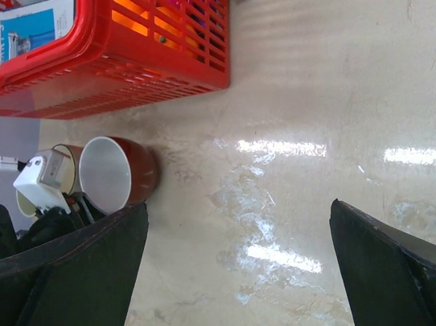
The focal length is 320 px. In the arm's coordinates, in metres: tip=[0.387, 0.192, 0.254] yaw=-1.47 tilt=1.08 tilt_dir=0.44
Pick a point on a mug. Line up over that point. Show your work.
Mug: at (105, 173)
Spot straight below the gripper: (352, 205)
Offset right in the image ≈ -0.363 m
Offset up in the image ≈ 0.048 m
Image right, in the arm's axes = (cos(yaw), sin(yaw)) = (cos(-1.47), sin(-1.47)) = (0.101, -0.995)
Image up, in the arm's axes = (-sin(yaw), cos(yaw)) = (0.995, 0.101)
Move = offset right × image right + offset up × image up = -0.363 × (0.101, -0.995) + 0.048 × (0.995, 0.101) = (0.011, 0.366) m
Goal = tip + move = (0.387, 0.192) + (0.011, 0.366) = (0.398, 0.558) m
Length of the move = √(0.011² + 0.366²) = 0.366 m
Lined up already (within 0.02 m)? 0.366 ≥ 0.02, so no
